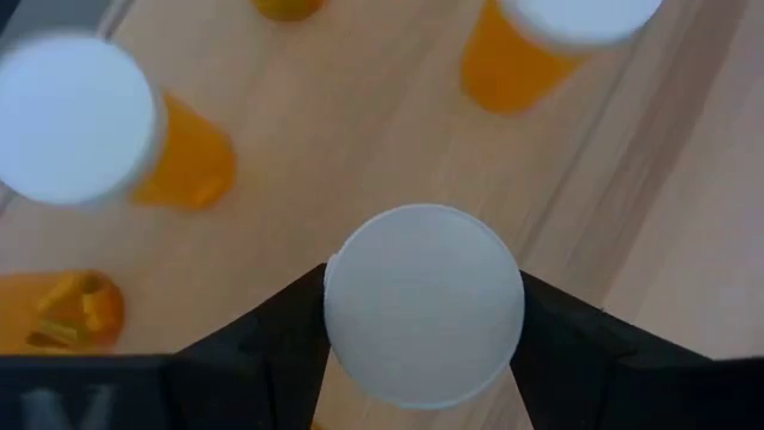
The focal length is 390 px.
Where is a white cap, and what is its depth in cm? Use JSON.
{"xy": [80, 106], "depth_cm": 9.7}
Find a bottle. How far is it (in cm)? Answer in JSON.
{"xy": [537, 36], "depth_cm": 10.2}
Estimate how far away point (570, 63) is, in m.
0.116
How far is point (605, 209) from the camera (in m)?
0.210
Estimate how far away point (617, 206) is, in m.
0.210
